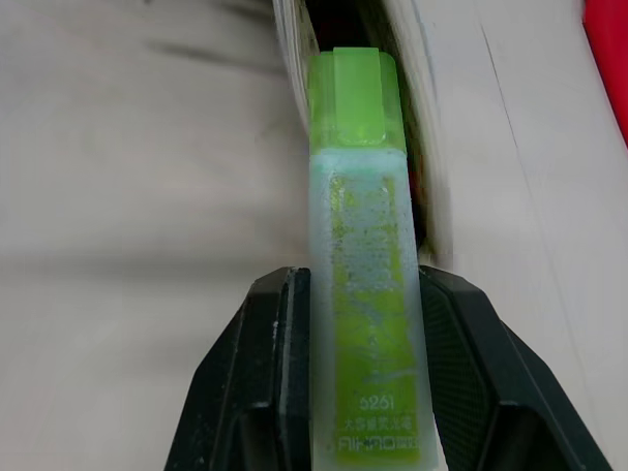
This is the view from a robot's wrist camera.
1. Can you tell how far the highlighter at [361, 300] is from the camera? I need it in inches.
The highlighter at [361, 300] sits about 3.3 in away.
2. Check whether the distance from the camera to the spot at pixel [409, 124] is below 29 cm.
Yes
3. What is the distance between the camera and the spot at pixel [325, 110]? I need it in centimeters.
It's 10.1 cm away.
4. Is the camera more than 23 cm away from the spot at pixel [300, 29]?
No
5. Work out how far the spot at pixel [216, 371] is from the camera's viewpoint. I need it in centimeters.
6.4 cm.
